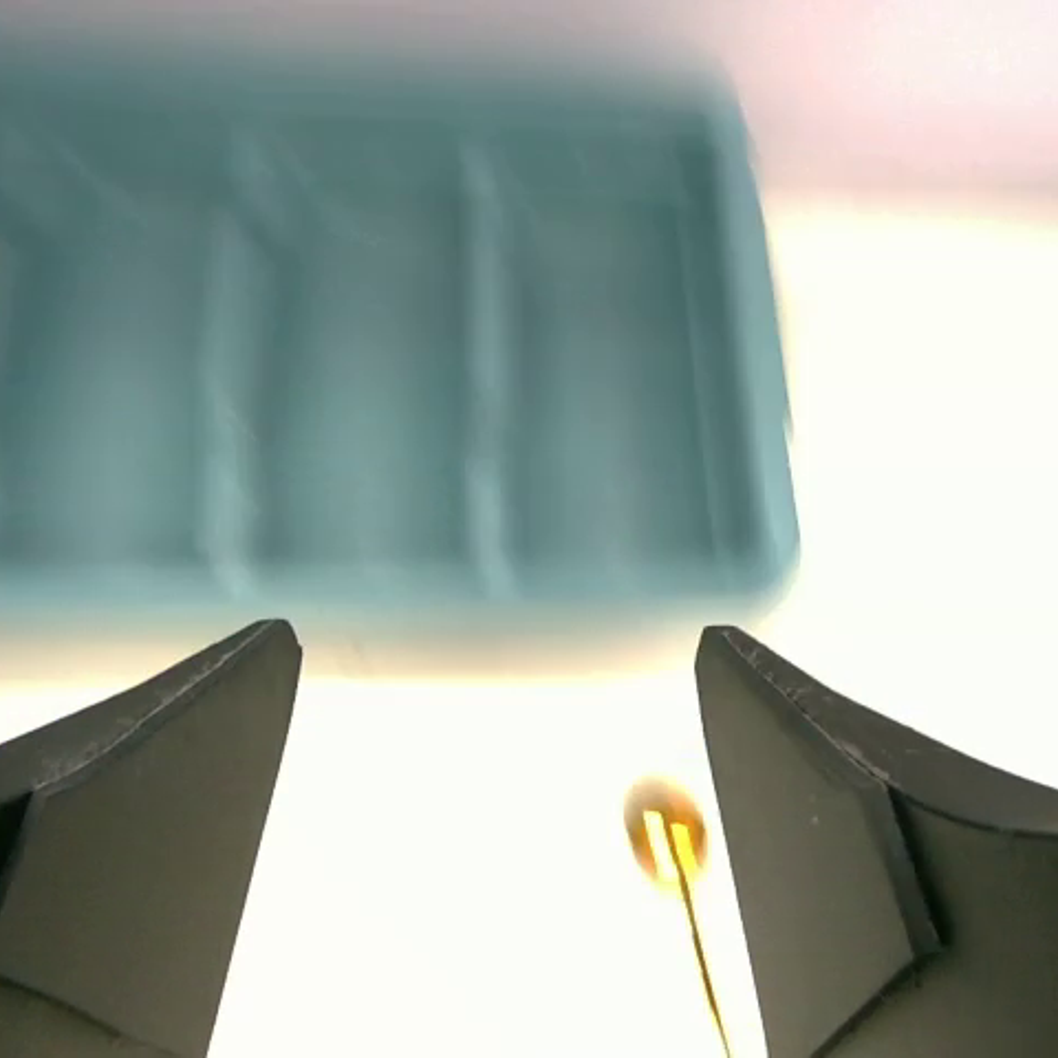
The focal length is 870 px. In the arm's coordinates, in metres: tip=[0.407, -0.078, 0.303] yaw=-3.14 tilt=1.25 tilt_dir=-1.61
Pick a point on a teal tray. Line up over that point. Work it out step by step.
Teal tray: pixel (757, 333)
Where the gripper would land: (443, 788)
Error right in the picture ~ 0.137 m
Error up in the picture ~ 0.204 m
Picture right, in the arm's axes = (cos(yaw), sin(yaw)) = (cos(-3.14), sin(-3.14)) = (-1.000, -0.002)
Picture up, in the arm's axes = (-sin(yaw), cos(yaw)) = (0.002, -1.000)
Move = error right * picture right + error up * picture up = 0.137 * (-1.000, -0.002) + 0.204 * (0.002, -1.000) = (-0.137, -0.204) m
New position = tip + move = (0.407, -0.078) + (-0.137, -0.204) = (0.270, -0.282) m
Length of the move = sqrt((-0.137)**2 + (-0.204)**2) = 0.246 m
Already lined up (within 0.02 m)? 0.246 >= 0.02, so no
